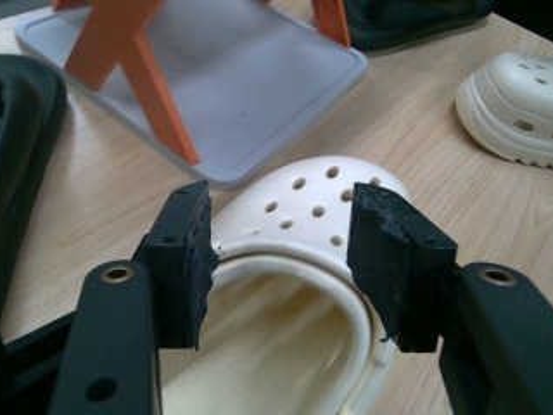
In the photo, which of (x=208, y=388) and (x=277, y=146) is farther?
(x=277, y=146)

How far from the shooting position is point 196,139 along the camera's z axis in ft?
0.927

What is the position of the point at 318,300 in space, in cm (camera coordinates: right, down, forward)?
(2.6, 5.8, 23.7)

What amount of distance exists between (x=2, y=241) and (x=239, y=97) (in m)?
0.210

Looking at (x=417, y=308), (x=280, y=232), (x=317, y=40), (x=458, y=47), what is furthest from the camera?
(x=458, y=47)

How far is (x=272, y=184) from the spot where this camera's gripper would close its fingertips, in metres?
0.093

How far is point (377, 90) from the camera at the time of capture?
0.388 meters

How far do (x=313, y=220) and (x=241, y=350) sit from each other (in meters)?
0.086

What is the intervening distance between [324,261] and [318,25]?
0.347 meters

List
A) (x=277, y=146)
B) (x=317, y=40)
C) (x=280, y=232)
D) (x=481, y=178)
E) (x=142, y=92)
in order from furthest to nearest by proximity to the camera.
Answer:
(x=317, y=40) > (x=481, y=178) > (x=277, y=146) > (x=142, y=92) > (x=280, y=232)

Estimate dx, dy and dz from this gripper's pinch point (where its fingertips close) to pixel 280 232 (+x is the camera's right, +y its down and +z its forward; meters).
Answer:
(0.002, 0.010, 0.064)

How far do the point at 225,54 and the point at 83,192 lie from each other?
0.633 ft

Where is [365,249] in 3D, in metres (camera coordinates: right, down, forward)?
(0.023, 0.011, 0.098)

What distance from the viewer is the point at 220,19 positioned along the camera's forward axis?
1.276 feet

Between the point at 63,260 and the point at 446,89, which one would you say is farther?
the point at 446,89

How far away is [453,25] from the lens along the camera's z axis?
1.596ft

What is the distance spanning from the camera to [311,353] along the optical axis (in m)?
0.218

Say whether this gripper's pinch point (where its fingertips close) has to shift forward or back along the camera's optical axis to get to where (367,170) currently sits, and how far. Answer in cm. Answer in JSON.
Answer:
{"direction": "forward", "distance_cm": 10.8}

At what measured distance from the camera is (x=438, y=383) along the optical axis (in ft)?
0.740

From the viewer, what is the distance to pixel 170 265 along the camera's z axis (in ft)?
0.240

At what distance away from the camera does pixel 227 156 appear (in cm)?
27.9

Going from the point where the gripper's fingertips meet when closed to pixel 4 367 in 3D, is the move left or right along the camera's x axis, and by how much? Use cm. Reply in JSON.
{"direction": "left", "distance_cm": 4.3}

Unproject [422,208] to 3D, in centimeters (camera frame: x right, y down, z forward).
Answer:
(11.4, 0.1, 30.6)

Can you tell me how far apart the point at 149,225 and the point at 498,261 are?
0.254 meters

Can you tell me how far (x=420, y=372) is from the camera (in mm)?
227

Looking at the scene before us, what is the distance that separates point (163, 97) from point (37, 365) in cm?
20.3

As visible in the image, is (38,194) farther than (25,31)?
No
